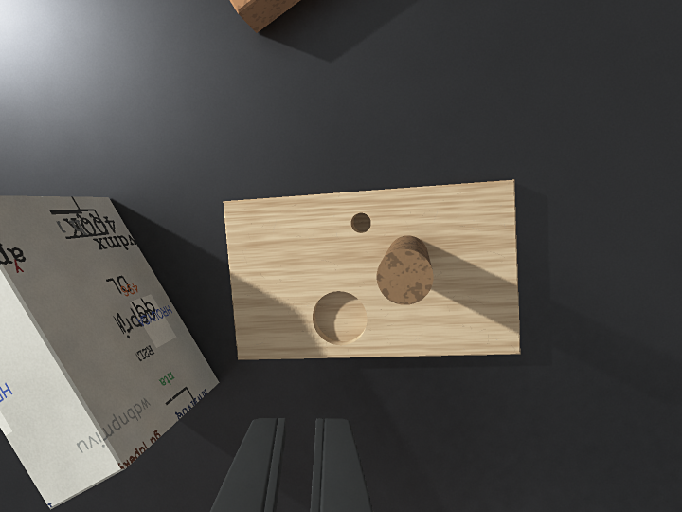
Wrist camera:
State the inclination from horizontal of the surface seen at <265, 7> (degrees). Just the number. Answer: 90
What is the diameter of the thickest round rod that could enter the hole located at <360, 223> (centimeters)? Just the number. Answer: 0.8
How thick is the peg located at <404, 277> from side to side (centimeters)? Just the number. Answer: 1.6
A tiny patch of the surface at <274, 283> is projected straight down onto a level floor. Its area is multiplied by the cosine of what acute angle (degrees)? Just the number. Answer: 0
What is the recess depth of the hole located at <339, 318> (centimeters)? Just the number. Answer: 0.6
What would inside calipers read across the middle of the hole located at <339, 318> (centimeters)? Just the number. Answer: 2.3
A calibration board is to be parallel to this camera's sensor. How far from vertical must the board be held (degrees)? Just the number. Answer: 79
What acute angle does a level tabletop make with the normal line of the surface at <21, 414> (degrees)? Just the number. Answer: 90
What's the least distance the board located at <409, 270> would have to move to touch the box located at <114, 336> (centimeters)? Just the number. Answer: 1.8
